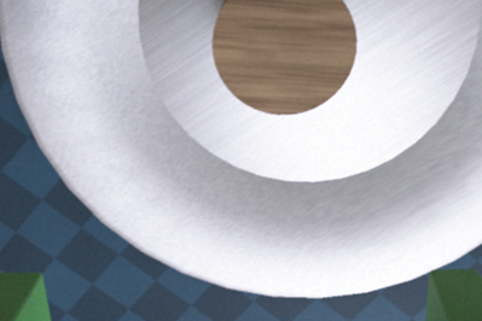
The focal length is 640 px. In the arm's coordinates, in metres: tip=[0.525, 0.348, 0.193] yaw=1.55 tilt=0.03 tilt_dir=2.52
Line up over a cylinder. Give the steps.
Cylinder: pixel (284, 38)
Where the gripper would land: (252, 85)
Error right in the picture: about 0.013 m
Error up in the picture: about 0.034 m
Picture right, in the arm's axes = (cos(yaw), sin(yaw)) = (cos(1.55), sin(1.55)) = (0.021, 1.000)
Picture up, in the arm's axes = (-sin(yaw), cos(yaw)) = (-1.000, 0.021)
Move = error right * picture right + error up * picture up = 0.013 * (0.021, 1.000) + 0.034 * (-1.000, 0.021) = (-0.034, 0.014) m
New position = tip + move = (0.525, 0.348) + (-0.034, 0.014) = (0.491, 0.362) m
Length of the move = sqrt((-0.034)^2 + 0.014^2) = 0.037 m
Lined up to begin with (within 0.02 m)? 0.037 >= 0.02, so no
